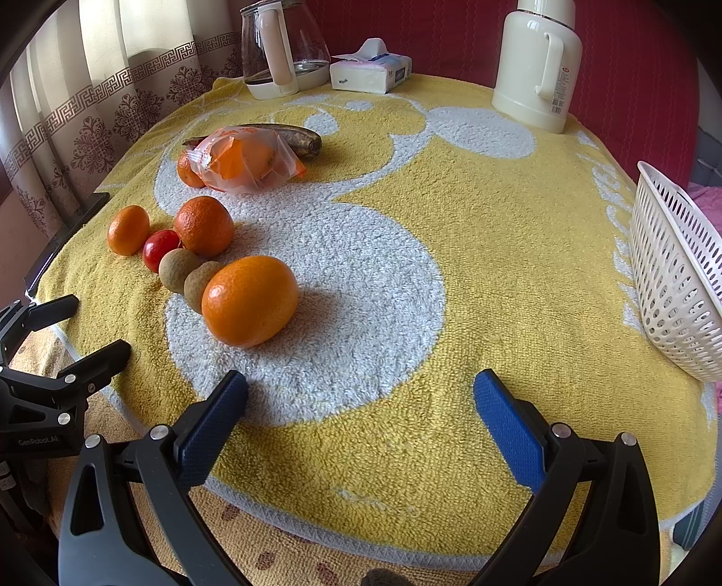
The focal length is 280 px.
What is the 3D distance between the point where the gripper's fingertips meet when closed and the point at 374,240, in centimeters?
7.3

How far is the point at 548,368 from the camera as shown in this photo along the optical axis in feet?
0.35

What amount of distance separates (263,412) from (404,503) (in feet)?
0.22

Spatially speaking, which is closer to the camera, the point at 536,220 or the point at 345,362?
the point at 345,362

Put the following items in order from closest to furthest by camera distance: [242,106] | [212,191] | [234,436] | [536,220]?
[234,436] → [536,220] → [212,191] → [242,106]

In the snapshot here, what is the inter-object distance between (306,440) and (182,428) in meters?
0.05

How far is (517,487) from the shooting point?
0.08 meters

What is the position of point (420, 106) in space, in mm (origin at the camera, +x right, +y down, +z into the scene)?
(79, -237, 281)

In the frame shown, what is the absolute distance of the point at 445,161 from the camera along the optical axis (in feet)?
0.68

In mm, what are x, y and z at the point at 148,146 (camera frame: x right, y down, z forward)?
(-327, -233, 294)

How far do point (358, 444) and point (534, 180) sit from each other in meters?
0.24

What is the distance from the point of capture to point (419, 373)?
4.39 inches

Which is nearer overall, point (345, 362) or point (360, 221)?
point (345, 362)

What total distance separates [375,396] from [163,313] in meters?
0.13

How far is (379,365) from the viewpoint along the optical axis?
0.12 meters

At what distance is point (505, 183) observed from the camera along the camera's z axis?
0.618 ft

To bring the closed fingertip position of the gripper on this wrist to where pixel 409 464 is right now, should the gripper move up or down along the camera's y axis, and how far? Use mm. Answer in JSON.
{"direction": "down", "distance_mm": 26}

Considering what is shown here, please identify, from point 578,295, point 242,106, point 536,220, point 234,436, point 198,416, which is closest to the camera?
point 198,416

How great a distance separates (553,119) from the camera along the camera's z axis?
0.26 m

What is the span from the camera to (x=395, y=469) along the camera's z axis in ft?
0.29

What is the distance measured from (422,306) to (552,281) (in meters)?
0.09

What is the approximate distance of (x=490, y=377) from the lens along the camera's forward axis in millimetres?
95

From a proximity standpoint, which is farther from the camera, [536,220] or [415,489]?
[536,220]

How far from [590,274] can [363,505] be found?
18.7cm

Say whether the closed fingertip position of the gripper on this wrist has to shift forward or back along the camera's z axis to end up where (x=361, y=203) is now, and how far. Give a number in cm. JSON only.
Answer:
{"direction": "forward", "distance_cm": 4.6}

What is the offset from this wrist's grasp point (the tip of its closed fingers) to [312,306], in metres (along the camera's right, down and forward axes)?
(-0.023, -0.031, 0.004)

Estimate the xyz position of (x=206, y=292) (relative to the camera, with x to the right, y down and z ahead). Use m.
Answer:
(-0.064, -0.001, 0.106)
